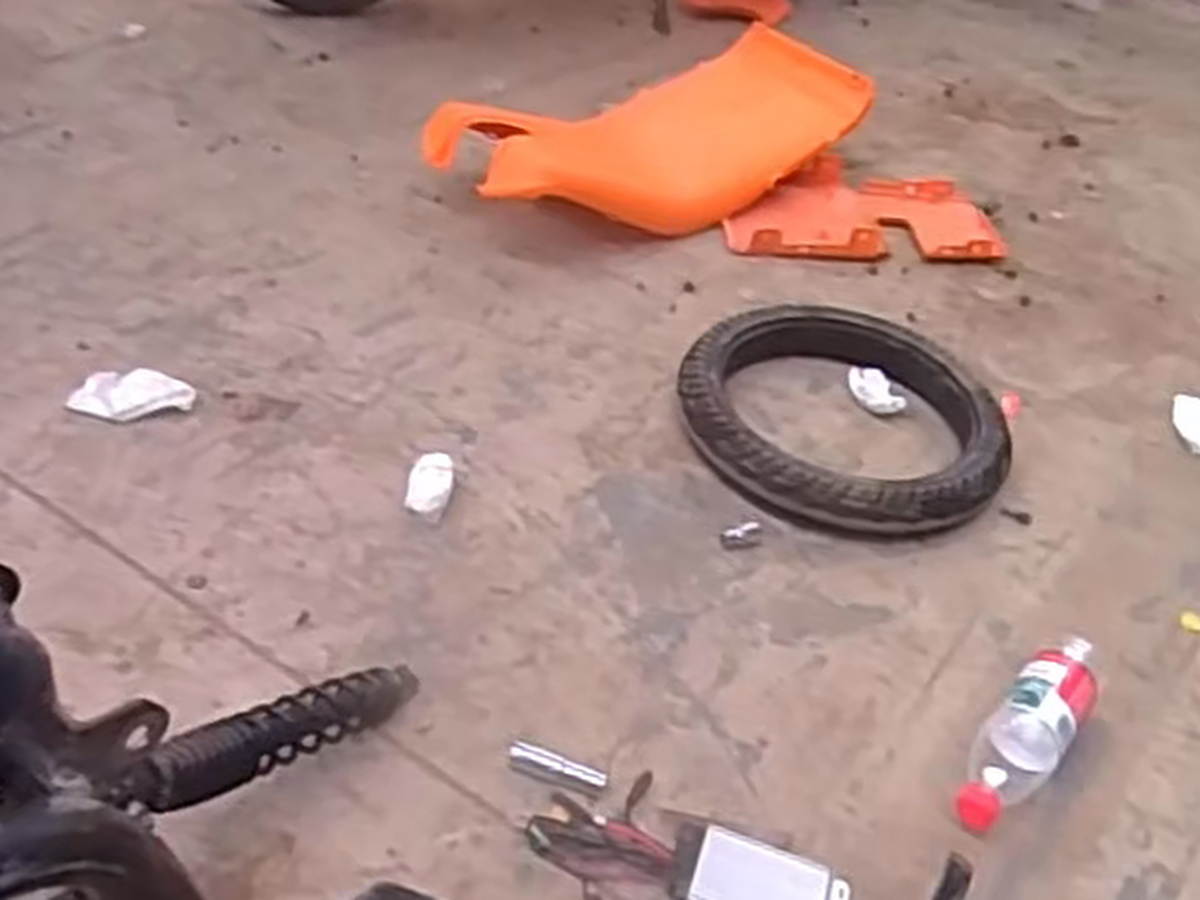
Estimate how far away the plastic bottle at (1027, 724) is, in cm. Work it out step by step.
Edges: (1085, 641), (967, 832)
Physical span ≈ 19.2 cm
Apparent span = √((1085 − 967)² + (832 − 641)²) = 225 px
Focal length ≈ 1240 px
Depth = focal length × physical span / apparent span = 1240 × 19.2 / 225 = 105.8 cm
